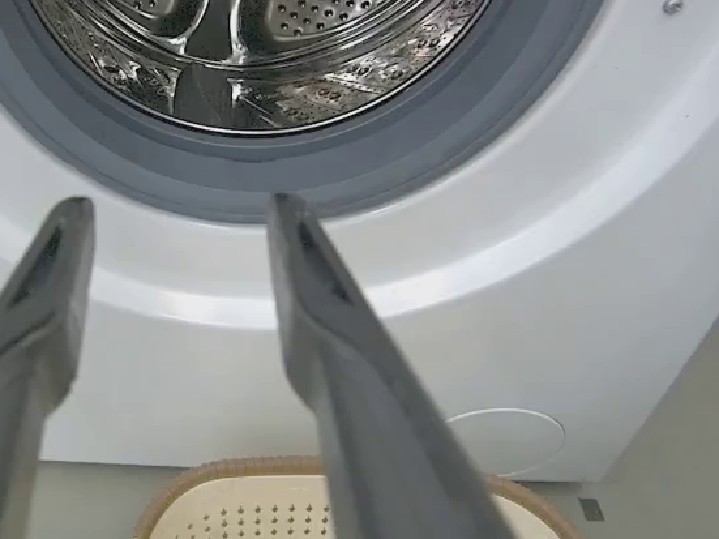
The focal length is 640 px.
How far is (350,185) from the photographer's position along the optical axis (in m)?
0.40

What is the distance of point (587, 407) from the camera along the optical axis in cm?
55.8

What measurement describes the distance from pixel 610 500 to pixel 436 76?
45.8cm

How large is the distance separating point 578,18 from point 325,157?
164 mm

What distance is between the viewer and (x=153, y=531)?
436 millimetres

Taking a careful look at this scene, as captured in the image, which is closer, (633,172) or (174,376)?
(633,172)

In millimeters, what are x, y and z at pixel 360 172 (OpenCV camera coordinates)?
(0, -59, 401)

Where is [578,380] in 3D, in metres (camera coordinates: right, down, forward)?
(0.153, 0.078, 0.531)

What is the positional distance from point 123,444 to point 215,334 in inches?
7.25

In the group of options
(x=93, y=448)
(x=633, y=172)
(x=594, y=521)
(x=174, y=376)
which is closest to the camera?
(x=633, y=172)

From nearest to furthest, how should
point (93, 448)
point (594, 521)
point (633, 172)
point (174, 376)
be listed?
point (633, 172) < point (174, 376) < point (93, 448) < point (594, 521)

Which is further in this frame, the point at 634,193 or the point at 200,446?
the point at 200,446

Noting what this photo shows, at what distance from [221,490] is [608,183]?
1.080 ft

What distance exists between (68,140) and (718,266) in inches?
16.00

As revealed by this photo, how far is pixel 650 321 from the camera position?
19.16 inches

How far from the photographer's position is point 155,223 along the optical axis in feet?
1.34

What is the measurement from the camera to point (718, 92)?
367 mm

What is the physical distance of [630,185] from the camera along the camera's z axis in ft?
1.32

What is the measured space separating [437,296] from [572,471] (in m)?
0.27

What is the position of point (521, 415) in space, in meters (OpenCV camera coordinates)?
(0.120, 0.111, 0.561)

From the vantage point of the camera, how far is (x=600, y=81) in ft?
1.22

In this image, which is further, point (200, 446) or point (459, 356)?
point (200, 446)

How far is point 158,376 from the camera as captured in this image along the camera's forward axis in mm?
489
